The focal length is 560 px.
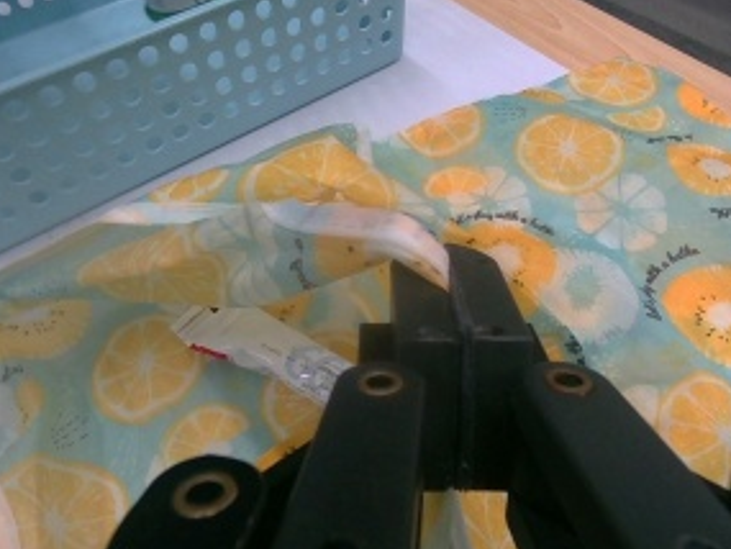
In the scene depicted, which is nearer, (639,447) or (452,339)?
(639,447)

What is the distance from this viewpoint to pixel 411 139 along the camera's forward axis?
303mm

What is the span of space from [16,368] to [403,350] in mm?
211

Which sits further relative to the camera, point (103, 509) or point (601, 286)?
point (601, 286)

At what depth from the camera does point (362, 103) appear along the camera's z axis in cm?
32.7

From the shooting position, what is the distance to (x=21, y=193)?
262 millimetres

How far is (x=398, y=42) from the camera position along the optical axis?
33.3 cm

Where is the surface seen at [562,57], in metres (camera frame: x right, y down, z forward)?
(0.135, -0.148, 0.371)

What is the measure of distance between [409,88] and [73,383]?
236 millimetres

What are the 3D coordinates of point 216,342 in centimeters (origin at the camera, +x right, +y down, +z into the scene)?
(-5.9, 2.7, 22.5)

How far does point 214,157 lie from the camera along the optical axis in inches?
12.14

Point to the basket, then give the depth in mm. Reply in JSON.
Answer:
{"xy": [103, 96], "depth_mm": 250}

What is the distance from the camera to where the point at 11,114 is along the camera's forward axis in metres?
0.233

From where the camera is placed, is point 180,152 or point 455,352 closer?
point 455,352

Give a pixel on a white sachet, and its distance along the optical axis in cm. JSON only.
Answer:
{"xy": [257, 339], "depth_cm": 22.0}

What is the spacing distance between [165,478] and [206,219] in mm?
116

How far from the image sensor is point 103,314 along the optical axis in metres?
0.243

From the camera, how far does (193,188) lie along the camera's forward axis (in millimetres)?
176

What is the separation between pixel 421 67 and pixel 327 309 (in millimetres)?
186
